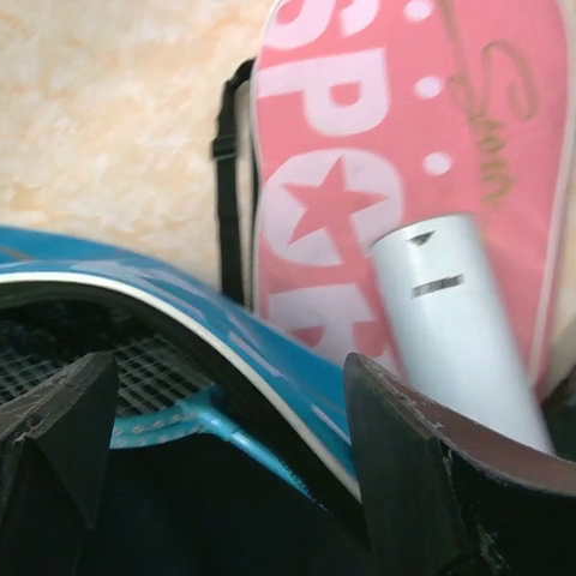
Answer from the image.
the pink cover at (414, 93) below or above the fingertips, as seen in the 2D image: above
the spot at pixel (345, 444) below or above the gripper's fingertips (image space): below
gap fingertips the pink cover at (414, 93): 12.5 inches
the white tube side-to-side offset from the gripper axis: 4.7 inches to the right
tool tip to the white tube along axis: 3.5 inches
